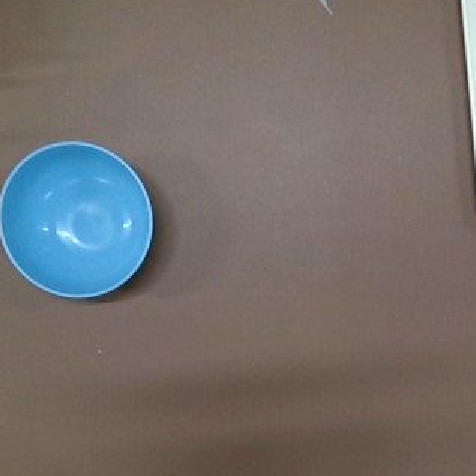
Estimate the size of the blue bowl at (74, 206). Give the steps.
True size ≈ 13.6 cm
Edges: (19, 164), (130, 275)
Size in pixels = sqrt((130 - 19)^2 + (275 - 164)^2) = 157 px
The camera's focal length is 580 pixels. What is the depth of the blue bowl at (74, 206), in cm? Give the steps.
Distance from the camera = focal length * true size / size in pixels = 580 * 13.6 / 157 = 50.2 cm
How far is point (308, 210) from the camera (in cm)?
55.9
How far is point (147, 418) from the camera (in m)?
0.581
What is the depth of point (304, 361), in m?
0.576
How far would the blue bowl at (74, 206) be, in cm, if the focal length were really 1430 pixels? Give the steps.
Distance from the camera = focal length * true size / size in pixels = 1430 * 13.6 / 157 = 123.9 cm
